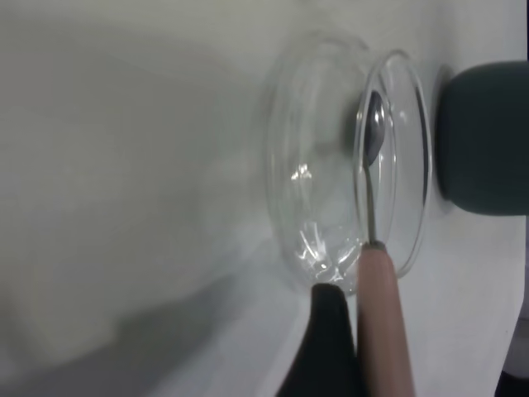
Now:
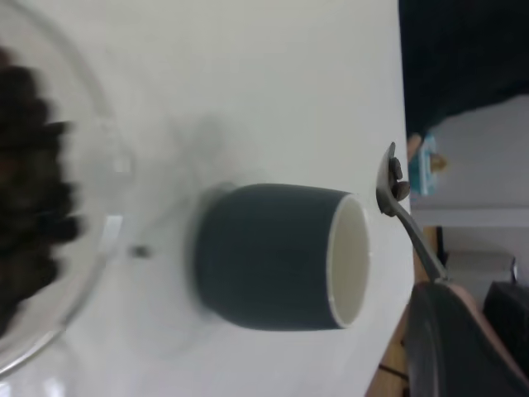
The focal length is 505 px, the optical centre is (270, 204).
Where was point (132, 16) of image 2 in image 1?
out of view
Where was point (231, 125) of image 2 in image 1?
[459, 17]
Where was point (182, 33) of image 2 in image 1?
out of view
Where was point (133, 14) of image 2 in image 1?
out of view
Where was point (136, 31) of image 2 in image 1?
out of view
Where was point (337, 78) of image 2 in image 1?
[506, 36]
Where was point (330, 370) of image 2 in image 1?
[486, 331]
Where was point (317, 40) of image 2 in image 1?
out of view
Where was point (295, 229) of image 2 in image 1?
out of view
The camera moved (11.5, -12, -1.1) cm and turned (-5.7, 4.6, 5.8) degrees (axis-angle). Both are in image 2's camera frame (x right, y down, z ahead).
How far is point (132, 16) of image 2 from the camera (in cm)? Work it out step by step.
Same point in image 1: out of view, so can't triangulate
Estimated depth: about 27.3 cm
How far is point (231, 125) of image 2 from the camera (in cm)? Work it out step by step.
Same point in image 1: (459, 17)
Lens distortion: small
Corrected for the turn = (459, 17) rotated by (5.7, -4.6, -5.8) degrees = (399, -54)
Disparity in y = -54 - 125 = -179 px
Pixels from centre = -54 - 204 = -258 px
Depth = (focal length * move down - pixels from centre * move ahead) / disparity = (505 * (-12) - (-258) * (-1.1)) / (-179) = (-6060 - 283.8) / (-179) = -6343.8 / (-179) = 35.4 cm
